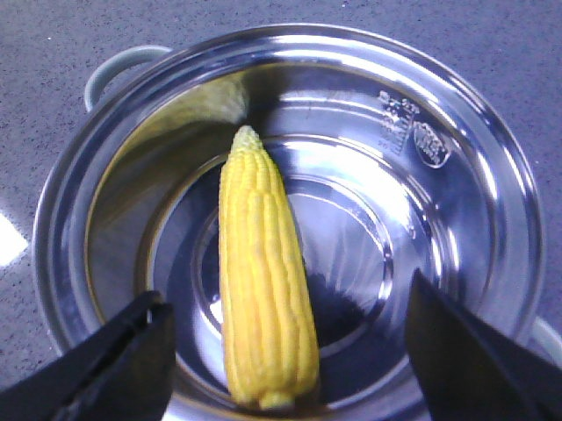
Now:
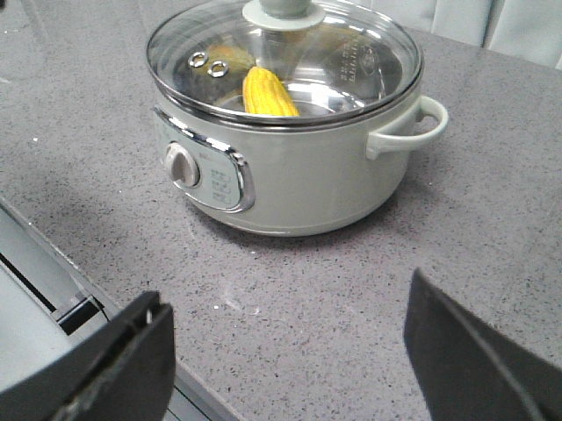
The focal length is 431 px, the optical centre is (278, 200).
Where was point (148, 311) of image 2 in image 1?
on the gripper
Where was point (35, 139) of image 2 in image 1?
out of view
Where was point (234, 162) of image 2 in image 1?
out of view
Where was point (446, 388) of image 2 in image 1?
on the gripper
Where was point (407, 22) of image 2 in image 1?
out of view
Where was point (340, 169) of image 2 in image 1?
out of view
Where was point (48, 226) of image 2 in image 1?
out of view
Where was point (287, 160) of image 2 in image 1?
out of view
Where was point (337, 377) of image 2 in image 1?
out of view
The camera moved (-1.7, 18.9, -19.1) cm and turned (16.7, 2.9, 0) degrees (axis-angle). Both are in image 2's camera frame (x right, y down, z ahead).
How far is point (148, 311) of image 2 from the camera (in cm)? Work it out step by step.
Same point in image 1: it moves with the camera, so can't triangulate
Depth by eye: about 10.0 cm
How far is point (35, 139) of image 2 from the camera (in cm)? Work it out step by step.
Same point in image 1: out of view, so can't triangulate
Depth by eye: about 52.9 cm
